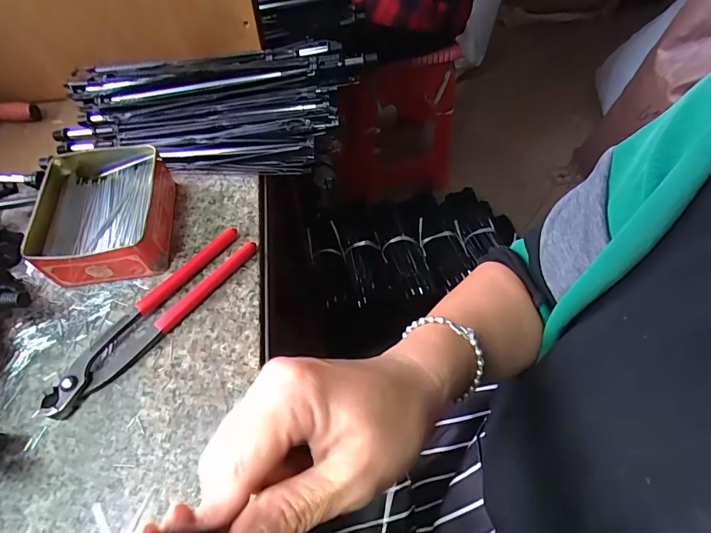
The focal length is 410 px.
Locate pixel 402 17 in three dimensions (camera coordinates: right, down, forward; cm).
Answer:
(9.5, -50.3, 82.5)

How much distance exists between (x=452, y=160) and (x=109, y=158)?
1249 millimetres

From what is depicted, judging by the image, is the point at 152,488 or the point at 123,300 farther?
the point at 123,300

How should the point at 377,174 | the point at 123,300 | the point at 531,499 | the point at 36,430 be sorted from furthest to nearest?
the point at 377,174 > the point at 123,300 > the point at 36,430 > the point at 531,499

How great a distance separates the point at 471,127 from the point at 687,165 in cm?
137.2

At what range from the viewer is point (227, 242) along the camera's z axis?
1.237ft

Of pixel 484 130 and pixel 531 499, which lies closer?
pixel 531 499

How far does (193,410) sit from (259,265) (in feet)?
0.432

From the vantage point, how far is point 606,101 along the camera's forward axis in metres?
1.576

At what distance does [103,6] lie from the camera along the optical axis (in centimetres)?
44.9

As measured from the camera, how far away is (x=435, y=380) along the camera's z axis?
0.207 metres

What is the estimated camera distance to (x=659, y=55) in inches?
43.74

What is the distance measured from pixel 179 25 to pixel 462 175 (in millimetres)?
1183

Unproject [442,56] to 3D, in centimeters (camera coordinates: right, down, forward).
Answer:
(21.6, -51.7, 100.5)

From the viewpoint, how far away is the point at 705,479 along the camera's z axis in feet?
0.559

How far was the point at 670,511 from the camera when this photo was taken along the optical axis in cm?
17.8

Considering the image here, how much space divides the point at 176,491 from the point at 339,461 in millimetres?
180

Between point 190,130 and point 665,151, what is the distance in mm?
430

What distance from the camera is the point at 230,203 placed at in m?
0.409

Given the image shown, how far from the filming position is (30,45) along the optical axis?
1.541 ft

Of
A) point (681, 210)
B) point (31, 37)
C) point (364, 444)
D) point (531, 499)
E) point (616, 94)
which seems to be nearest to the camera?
point (364, 444)

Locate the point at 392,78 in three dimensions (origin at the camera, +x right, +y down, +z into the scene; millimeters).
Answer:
(92, -465, 1008)

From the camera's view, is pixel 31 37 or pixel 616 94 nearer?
pixel 31 37
